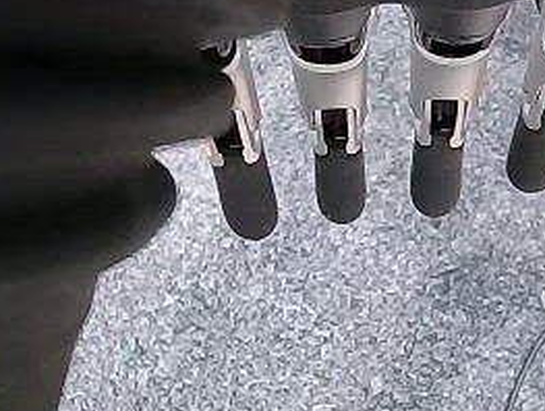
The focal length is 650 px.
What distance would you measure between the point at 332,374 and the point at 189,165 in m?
0.220

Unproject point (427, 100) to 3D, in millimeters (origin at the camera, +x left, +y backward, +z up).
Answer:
(-40, -172, 26)

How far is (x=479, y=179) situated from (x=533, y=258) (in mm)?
88

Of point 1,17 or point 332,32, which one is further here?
point 332,32

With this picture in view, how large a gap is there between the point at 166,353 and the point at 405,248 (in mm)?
222

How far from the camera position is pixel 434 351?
53.6 cm

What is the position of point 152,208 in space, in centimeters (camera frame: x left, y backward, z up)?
(1.1, -6.7, -0.1)

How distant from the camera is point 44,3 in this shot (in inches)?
1.99

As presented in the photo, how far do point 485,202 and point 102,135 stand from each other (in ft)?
1.883

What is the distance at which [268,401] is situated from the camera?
524 mm

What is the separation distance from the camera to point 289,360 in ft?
1.762

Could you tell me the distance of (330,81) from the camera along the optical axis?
151 mm

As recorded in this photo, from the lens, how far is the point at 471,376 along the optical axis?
52.6 cm

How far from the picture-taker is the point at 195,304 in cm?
55.8

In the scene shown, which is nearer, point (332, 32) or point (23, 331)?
point (23, 331)

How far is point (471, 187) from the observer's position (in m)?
0.598

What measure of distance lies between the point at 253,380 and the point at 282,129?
228 millimetres

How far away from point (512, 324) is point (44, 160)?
0.549m

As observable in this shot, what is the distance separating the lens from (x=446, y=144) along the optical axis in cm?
18.3

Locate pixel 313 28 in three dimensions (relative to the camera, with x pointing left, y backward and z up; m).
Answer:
(-0.009, -0.134, 0.032)
